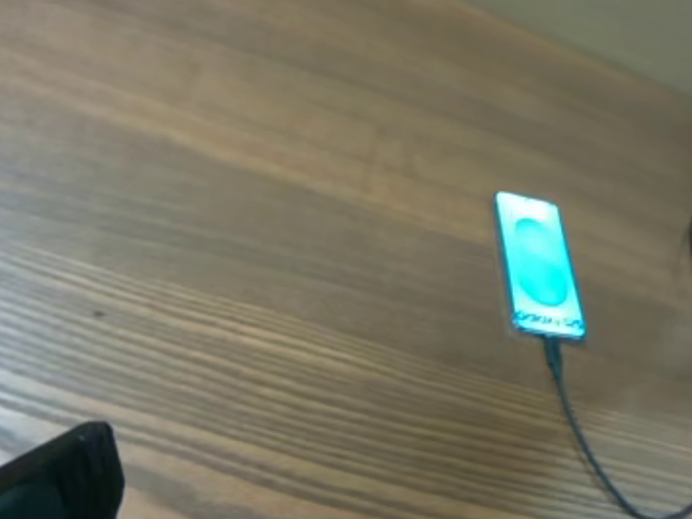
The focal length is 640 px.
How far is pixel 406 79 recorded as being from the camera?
64.2 cm

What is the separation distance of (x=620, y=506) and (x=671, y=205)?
368 millimetres

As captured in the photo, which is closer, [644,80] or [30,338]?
[30,338]

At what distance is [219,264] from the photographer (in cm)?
45.6

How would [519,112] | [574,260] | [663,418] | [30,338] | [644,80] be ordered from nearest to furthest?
1. [30,338]
2. [663,418]
3. [574,260]
4. [519,112]
5. [644,80]

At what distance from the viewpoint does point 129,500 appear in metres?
0.360

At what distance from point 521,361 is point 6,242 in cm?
36.3

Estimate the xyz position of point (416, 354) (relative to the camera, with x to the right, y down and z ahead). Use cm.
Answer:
(5.2, 6.8, 46.1)

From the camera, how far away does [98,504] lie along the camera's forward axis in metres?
0.097

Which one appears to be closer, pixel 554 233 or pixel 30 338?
pixel 30 338

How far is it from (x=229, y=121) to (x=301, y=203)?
9.5 cm

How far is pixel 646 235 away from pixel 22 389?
55.6 cm

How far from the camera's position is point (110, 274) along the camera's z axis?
428 mm

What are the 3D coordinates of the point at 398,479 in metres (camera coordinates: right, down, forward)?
(0.035, 0.139, 0.407)

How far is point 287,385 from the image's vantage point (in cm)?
42.0

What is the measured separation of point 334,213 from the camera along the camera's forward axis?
0.512 meters

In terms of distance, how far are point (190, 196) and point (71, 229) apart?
0.268ft

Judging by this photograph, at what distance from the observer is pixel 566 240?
0.578 metres

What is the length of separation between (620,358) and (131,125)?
1.437 feet

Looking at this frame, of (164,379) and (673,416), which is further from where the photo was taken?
(673,416)

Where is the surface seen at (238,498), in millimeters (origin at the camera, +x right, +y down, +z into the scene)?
(-59, 135, 375)

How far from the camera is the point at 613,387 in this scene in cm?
49.9

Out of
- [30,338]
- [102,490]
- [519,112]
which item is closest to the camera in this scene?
[102,490]
